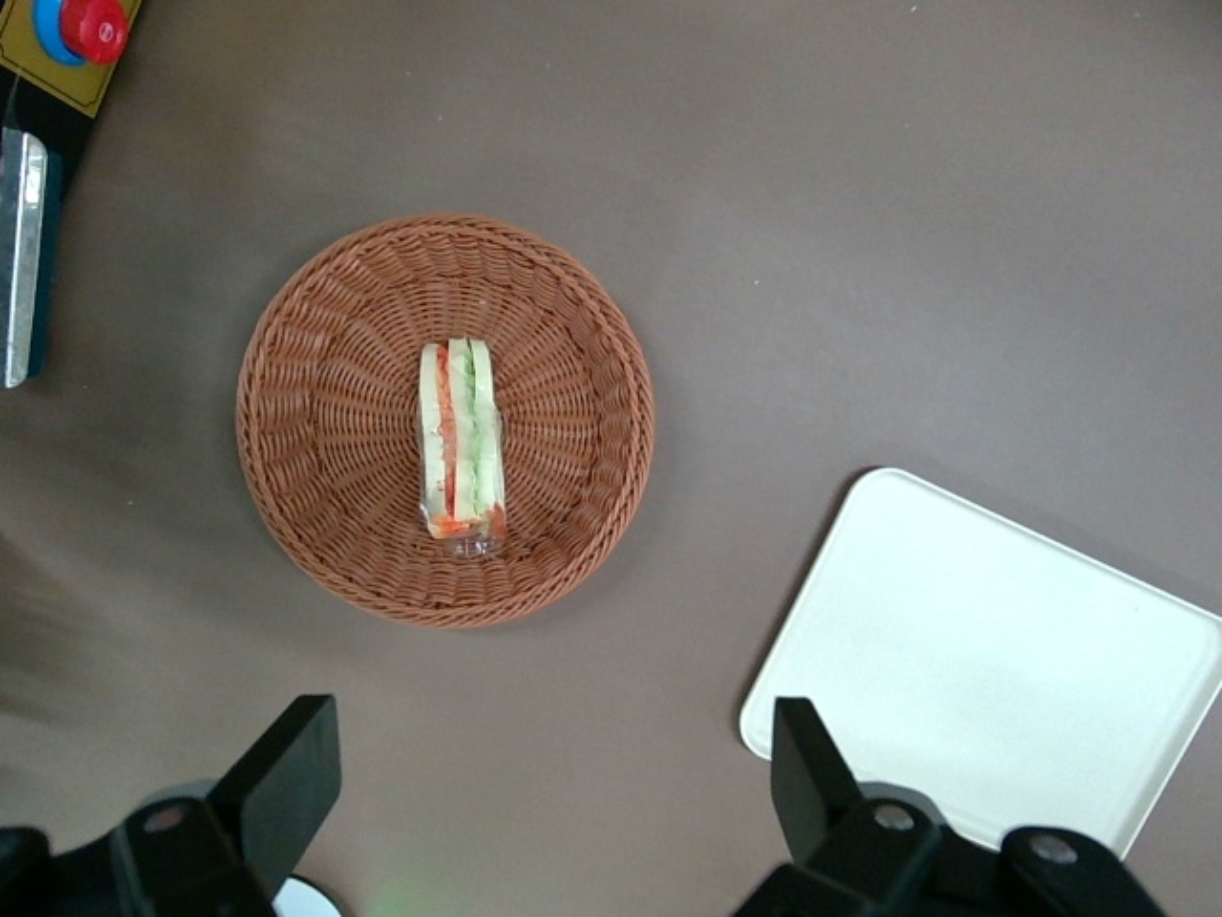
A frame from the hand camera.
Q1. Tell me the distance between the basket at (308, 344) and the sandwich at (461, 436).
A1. Approx. 14.6 cm

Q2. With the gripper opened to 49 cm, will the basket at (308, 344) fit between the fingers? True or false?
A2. True

